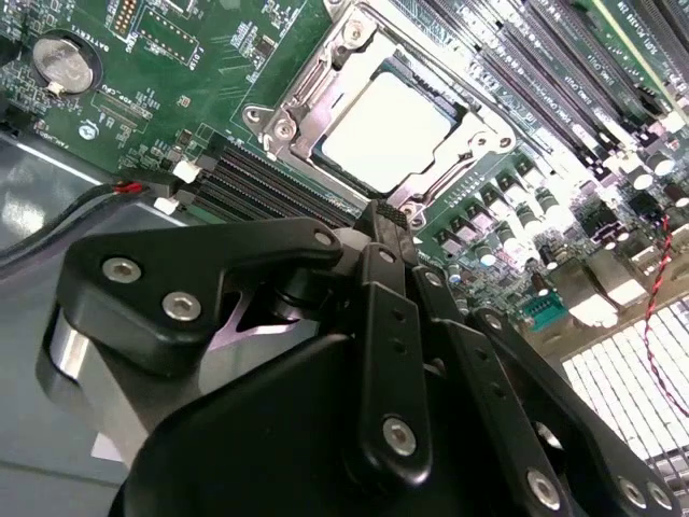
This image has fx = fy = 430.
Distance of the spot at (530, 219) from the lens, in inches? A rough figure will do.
8 inches.
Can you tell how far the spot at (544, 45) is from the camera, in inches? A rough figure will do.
6 inches.
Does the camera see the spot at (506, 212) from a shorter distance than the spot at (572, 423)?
No.
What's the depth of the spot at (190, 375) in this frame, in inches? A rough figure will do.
3 inches.
